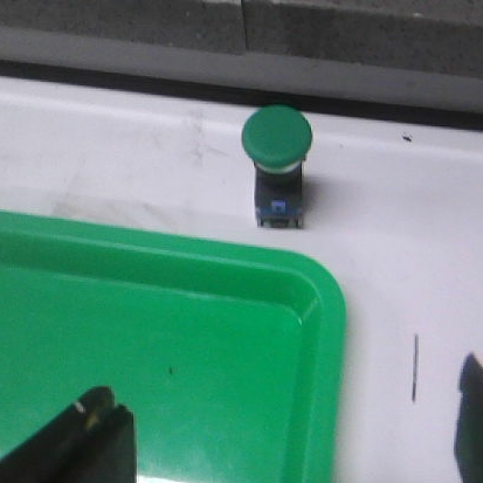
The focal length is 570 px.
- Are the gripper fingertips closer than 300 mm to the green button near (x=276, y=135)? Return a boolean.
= True
